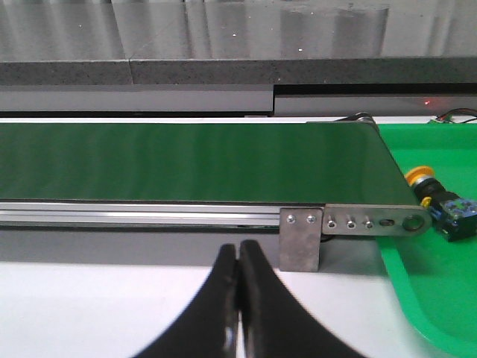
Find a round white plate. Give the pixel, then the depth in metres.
The camera can't see the round white plate from here.

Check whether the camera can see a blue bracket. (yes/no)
no

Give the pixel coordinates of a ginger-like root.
I can't find the ginger-like root in this picture.

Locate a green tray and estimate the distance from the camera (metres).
(436, 299), 0.29 meters

